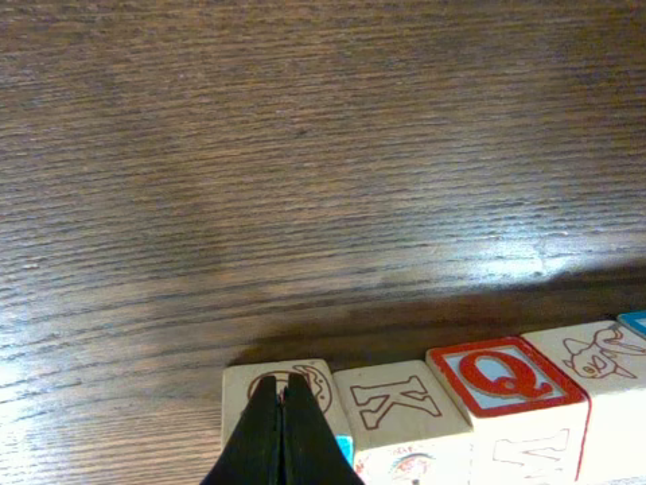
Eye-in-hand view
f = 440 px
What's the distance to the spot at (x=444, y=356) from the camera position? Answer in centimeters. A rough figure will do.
13 centimeters
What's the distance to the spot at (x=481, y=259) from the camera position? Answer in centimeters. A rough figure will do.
13 centimeters
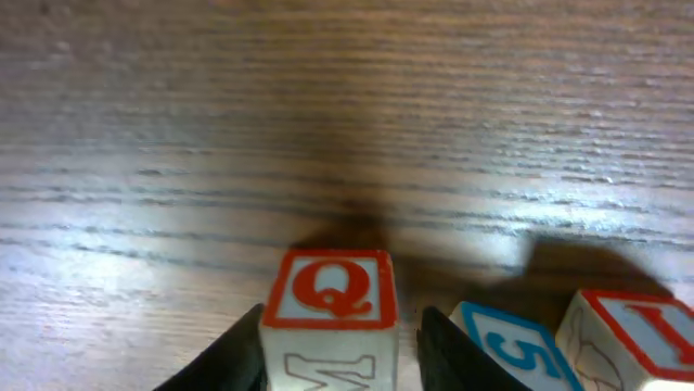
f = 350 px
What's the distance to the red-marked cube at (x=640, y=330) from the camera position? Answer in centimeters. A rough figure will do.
9 centimeters
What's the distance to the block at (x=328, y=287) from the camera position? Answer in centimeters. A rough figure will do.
8 centimeters
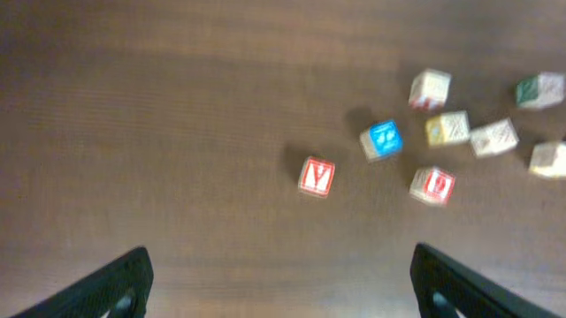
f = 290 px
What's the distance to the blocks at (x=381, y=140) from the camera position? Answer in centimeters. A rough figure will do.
31 centimeters
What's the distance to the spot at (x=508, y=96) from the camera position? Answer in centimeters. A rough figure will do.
36 centimeters
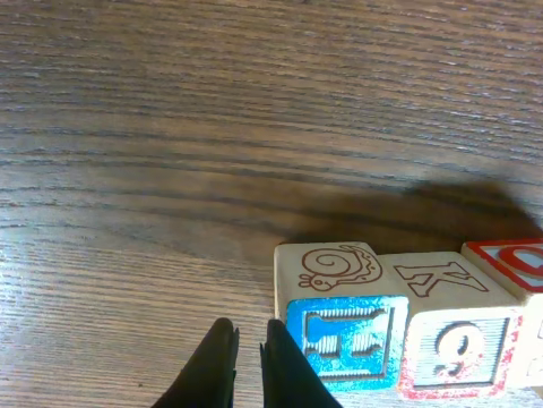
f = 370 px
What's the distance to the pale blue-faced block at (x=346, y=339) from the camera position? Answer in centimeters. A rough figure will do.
9 centimeters
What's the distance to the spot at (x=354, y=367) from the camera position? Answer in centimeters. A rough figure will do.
9 centimeters
